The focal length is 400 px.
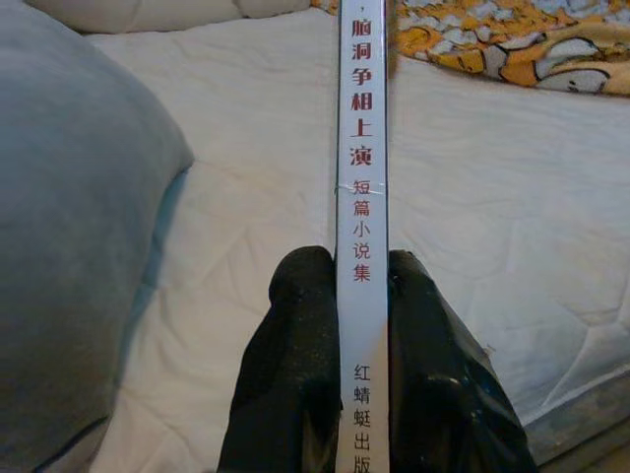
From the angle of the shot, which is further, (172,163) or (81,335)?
(172,163)

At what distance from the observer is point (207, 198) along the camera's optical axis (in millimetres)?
464

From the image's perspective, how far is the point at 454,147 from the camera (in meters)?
0.573

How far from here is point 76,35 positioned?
394 millimetres

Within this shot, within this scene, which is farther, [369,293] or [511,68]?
[511,68]

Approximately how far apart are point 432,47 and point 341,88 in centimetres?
89.3

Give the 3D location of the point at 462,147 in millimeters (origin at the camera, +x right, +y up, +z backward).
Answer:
(206, 130, -573)

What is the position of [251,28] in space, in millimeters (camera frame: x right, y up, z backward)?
(-169, 536, -1020)

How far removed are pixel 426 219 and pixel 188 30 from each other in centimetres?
88.5

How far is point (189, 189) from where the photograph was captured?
1.568ft

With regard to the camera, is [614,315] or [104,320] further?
[614,315]

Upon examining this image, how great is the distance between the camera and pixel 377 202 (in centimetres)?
8.2

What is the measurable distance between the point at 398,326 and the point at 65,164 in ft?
0.939

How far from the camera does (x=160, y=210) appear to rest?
44.5 centimetres

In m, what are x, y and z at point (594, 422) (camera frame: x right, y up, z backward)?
(0.313, -0.208, -0.456)

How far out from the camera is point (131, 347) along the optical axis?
1.039ft

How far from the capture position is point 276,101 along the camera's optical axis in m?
0.692

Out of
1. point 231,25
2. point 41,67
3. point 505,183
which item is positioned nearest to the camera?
point 41,67

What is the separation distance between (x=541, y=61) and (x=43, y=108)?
75.8cm

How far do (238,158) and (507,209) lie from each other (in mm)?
341

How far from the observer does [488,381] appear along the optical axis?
0.063 metres

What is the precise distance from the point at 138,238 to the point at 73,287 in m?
0.078

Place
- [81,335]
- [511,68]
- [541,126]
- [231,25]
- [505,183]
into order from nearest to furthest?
[81,335]
[505,183]
[541,126]
[511,68]
[231,25]
